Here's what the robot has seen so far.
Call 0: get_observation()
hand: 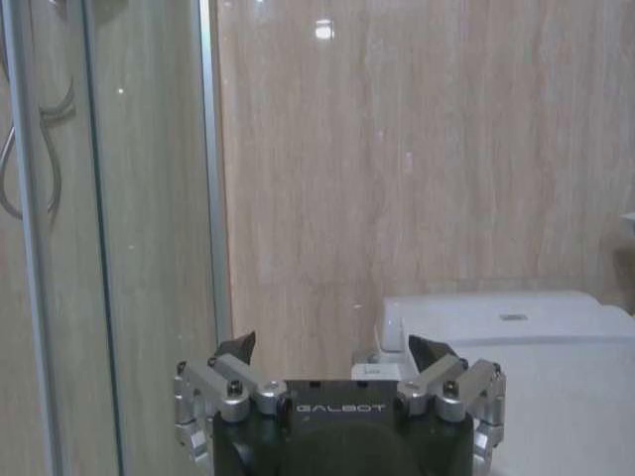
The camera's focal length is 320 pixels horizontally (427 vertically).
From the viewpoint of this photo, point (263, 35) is 73.9cm away.
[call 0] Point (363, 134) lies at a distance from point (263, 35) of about 29.3cm.
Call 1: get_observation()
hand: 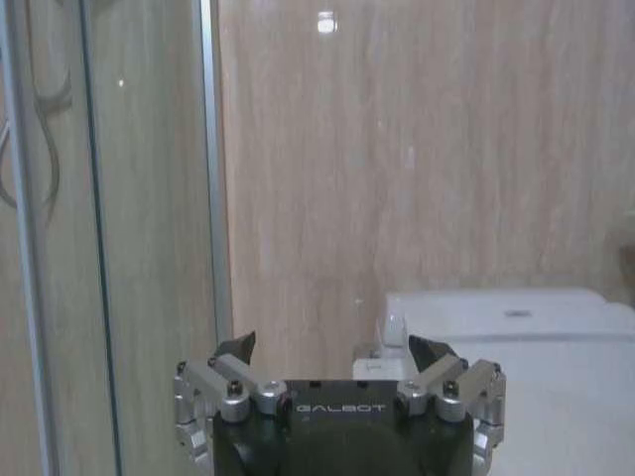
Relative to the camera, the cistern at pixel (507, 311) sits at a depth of 55.5cm.
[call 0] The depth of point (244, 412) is 11.7cm.
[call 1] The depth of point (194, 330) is 71.0cm.
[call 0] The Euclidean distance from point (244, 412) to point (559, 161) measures 82.3cm.
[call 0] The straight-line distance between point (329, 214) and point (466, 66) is 39.8cm.
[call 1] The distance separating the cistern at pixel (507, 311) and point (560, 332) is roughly 7.9cm.
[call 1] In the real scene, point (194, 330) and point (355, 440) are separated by 68.0cm, point to point.
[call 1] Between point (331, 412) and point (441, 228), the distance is 65.2cm.
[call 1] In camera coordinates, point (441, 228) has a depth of 71.0cm.
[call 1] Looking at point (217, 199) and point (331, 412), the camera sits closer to point (331, 412).
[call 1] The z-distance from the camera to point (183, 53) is 72.7cm.
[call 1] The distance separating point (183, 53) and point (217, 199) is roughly 27.1cm.
